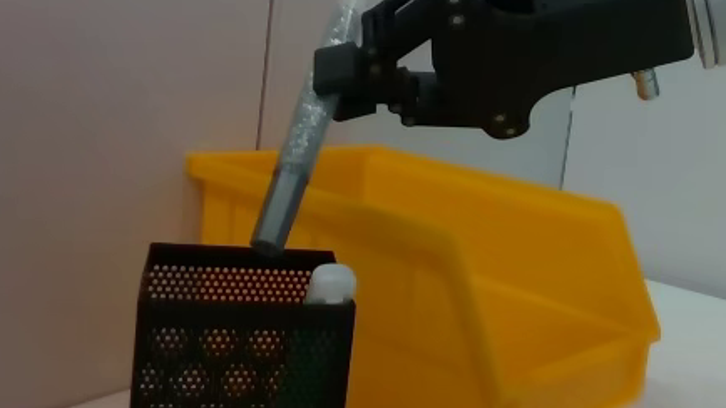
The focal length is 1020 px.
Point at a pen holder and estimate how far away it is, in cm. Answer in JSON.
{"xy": [241, 363], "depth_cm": 34.3}
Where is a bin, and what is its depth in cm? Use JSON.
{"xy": [506, 330], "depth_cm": 56.9}
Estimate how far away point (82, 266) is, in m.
0.494
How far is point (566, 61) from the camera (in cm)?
36.9
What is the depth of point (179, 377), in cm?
33.8
